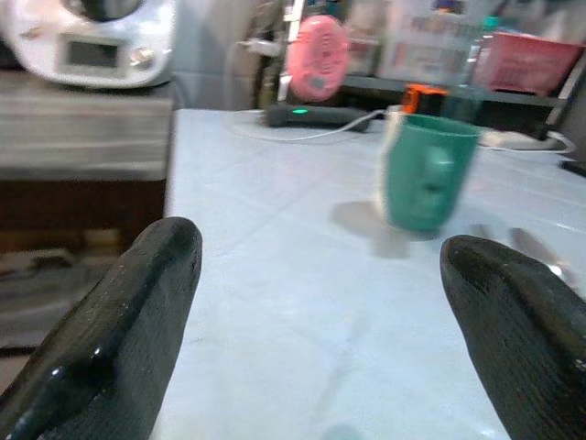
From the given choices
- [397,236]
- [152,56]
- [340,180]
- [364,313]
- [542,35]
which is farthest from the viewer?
[542,35]

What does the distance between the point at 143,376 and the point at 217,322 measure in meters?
0.155

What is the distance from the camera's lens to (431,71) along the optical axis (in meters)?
0.812

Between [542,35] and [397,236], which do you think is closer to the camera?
[397,236]

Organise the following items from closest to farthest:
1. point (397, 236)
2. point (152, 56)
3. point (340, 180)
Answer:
point (397, 236) → point (340, 180) → point (152, 56)

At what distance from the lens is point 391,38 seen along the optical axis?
755mm

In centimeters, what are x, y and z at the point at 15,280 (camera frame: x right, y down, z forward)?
(-66.0, 14.1, 87.3)

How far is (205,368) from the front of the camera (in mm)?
186

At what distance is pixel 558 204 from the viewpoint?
0.466 metres

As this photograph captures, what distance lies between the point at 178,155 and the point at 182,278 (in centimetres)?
41.2

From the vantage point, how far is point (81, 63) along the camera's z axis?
67.6 centimetres

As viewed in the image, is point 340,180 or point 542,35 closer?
point 340,180

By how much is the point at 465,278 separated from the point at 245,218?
0.258m

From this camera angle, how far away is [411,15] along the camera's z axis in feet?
2.424

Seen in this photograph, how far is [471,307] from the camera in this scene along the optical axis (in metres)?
0.086

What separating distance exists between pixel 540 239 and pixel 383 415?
0.286 metres

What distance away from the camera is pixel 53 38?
0.672m

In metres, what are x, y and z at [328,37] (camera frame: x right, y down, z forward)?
(0.059, -0.329, 0.669)

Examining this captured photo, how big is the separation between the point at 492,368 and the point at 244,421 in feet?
0.402

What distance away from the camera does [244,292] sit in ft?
0.792

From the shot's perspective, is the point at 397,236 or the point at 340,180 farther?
the point at 340,180

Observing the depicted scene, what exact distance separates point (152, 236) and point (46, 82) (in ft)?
2.754

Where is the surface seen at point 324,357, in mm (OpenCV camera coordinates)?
(16, 74, 202)
